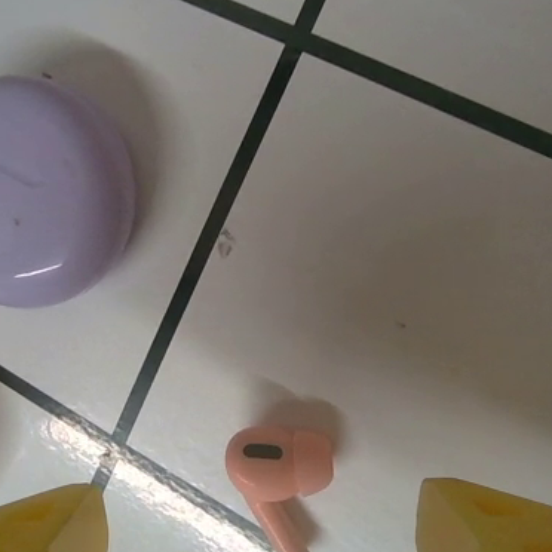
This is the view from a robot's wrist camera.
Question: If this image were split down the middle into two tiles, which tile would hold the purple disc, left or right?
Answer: Left.

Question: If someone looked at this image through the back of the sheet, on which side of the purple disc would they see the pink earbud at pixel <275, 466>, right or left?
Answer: Left.

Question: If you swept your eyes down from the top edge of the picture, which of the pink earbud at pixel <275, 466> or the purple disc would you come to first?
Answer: The purple disc.

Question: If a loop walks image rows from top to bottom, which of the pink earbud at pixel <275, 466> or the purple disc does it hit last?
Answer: The pink earbud.

